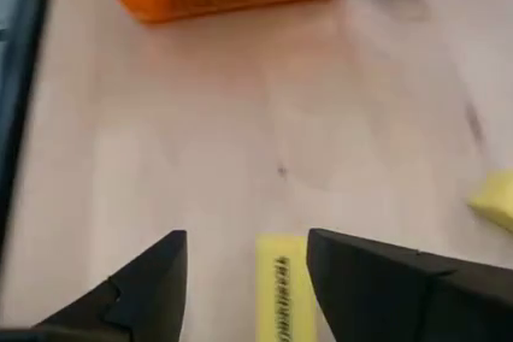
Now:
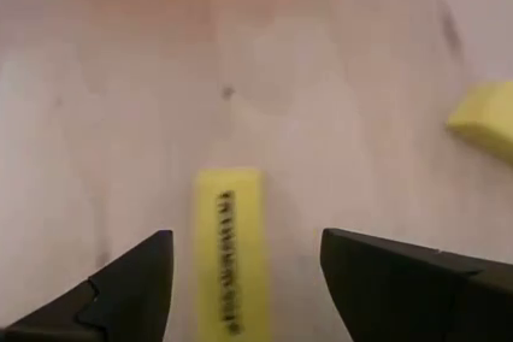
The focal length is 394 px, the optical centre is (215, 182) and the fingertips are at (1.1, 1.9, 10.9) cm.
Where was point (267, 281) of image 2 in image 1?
[313, 331]
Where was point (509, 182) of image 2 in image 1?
out of view
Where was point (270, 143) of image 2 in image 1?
[317, 214]
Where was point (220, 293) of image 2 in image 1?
[277, 339]
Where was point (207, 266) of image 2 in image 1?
[267, 317]
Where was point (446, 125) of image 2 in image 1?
[468, 205]
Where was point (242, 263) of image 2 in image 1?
[294, 316]
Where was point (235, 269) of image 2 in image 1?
[289, 321]
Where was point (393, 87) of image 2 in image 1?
[422, 169]
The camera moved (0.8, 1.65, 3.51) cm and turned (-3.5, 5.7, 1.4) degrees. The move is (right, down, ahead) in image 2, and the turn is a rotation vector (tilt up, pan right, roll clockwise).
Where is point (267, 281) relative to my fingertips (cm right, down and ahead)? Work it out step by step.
Same point in image 1: (313, 331)
Lens distortion: small, but the shift is too small to rely on once the turn is undone
Estimated depth ≈ 11.4 cm
Right of the camera = (x - centre x) * depth / focal length = (267 - 215) * 11.4 / 394 = 1.5 cm
Down from the camera = (y - centre y) * depth / focal length = (281 - 182) * 11.4 / 394 = 2.9 cm
Offset = (right, down, depth) - fingertips = (1.5, 2.9, 11.4) - (1.1, 1.9, 10.9) = (0.4, 1.0, 0.5) cm
Between the fingers? maybe
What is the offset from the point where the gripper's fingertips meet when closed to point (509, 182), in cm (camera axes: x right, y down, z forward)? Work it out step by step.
Same point in image 1: out of view, so can't triangulate
Estimated depth ≈ 12.6 cm
Right of the camera ≈ 9.6 cm
Down from the camera ≈ 0.0 cm
Offset = (right, down, depth) - fingertips = (9.6, 0.0, 12.6) - (1.1, 1.9, 10.9) = (8.5, -1.9, 1.7) cm
Between the fingers? no
